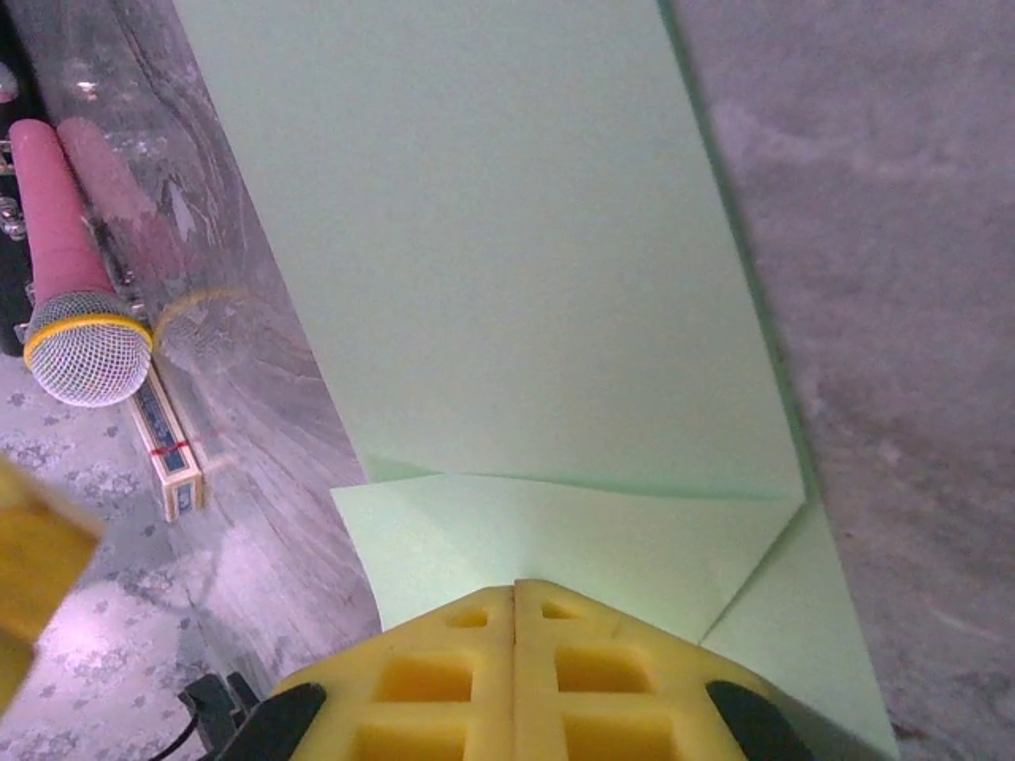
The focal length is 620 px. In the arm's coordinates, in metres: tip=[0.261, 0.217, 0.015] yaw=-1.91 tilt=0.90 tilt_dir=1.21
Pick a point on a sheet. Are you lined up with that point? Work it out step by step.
Sheet: pixel (508, 238)
Going straight down, the gripper lands at: (533, 604)
Offset right in the picture ≈ -0.003 m
Offset up in the picture ≈ 0.056 m
Picture right, in the arm's axes = (cos(yaw), sin(yaw)) = (cos(-1.91), sin(-1.91)) = (-0.333, -0.943)
Picture up, in the arm's axes = (-sin(yaw), cos(yaw)) = (0.943, -0.333)
Move = offset right · picture right + offset up · picture up = -0.003 · (-0.333, -0.943) + 0.056 · (0.943, -0.333) = (0.054, -0.016) m
New position = tip + move = (0.261, 0.217) + (0.054, -0.016) = (0.315, 0.201) m
Length of the move = √(0.054² + (-0.016)²) = 0.056 m
Lined up (within 0.02 m)? 0.056 ≥ 0.02, so no
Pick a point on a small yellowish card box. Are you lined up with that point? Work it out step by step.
Small yellowish card box: pixel (170, 449)
Going straight down, the gripper lands at: (533, 604)
Offset right in the picture ≈ -0.272 m
Offset up in the picture ≈ -0.088 m (measured in the arm's xy plane; from this camera angle, the point appears above the landing spot)
Picture right, in the arm's axes = (cos(yaw), sin(yaw)) = (cos(-1.91), sin(-1.91)) = (-0.333, -0.943)
Picture up, in the arm's axes = (-sin(yaw), cos(yaw)) = (0.943, -0.333)
Move = offset right · picture right + offset up · picture up = -0.272 · (-0.333, -0.943) + (-0.088) · (0.943, -0.333) = (0.008, 0.286) m
New position = tip + move = (0.261, 0.217) + (0.008, 0.286) = (0.269, 0.503) m
Length of the move = √(0.008² + 0.286²) = 0.286 m
Lined up (within 0.02 m)? 0.286 ≥ 0.02, so no
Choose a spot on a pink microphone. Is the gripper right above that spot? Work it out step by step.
Pink microphone: pixel (64, 222)
Going straight down, the gripper lands at: (533, 604)
Offset right in the picture ≈ -0.343 m
Offset up in the picture ≈ 0.021 m
Picture right, in the arm's axes = (cos(yaw), sin(yaw)) = (cos(-1.91), sin(-1.91)) = (-0.333, -0.943)
Picture up, in the arm's axes = (-sin(yaw), cos(yaw)) = (0.943, -0.333)
Move = offset right · picture right + offset up · picture up = -0.343 · (-0.333, -0.943) + 0.021 · (0.943, -0.333) = (0.134, 0.316) m
New position = tip + move = (0.261, 0.217) + (0.134, 0.316) = (0.395, 0.533) m
Length of the move = √(0.134² + 0.316²) = 0.343 m
Lined up (within 0.02 m)? 0.343 ≥ 0.02, so no
